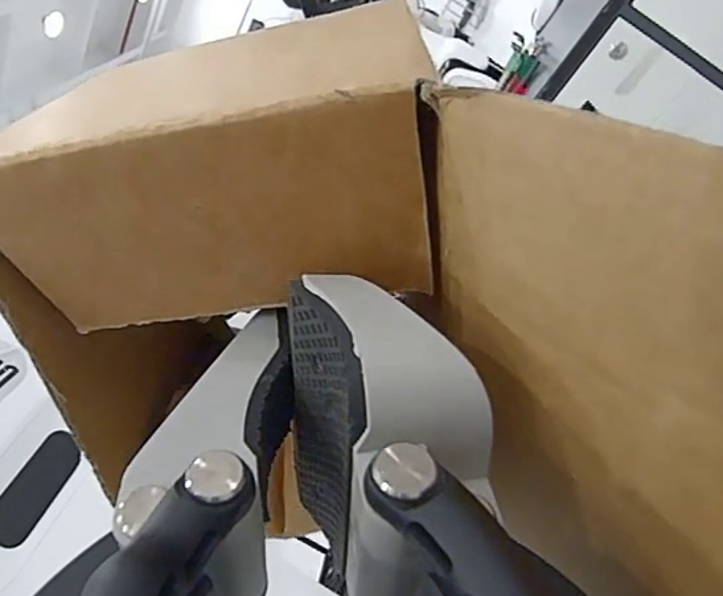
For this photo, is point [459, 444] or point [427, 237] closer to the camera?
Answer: Point [459, 444]
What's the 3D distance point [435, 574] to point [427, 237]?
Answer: 5.8 cm
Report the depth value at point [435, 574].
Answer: 7.6 cm
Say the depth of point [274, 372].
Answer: 11.1 cm
